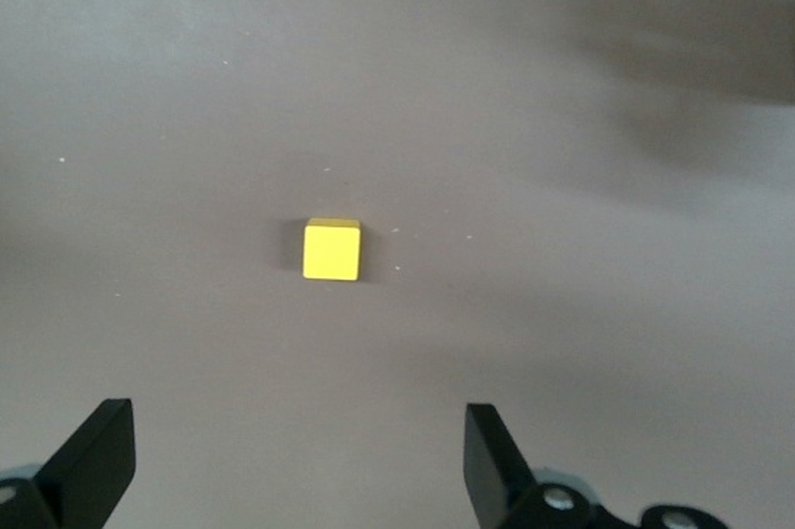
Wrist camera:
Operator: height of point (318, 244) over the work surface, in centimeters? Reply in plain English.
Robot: It's 4.7 centimetres up.
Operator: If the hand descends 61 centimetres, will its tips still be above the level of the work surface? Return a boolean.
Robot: False
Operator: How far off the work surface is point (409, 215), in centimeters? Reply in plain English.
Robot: It's 0.0 centimetres up.
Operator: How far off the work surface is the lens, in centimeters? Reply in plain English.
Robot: It's 55.0 centimetres up.
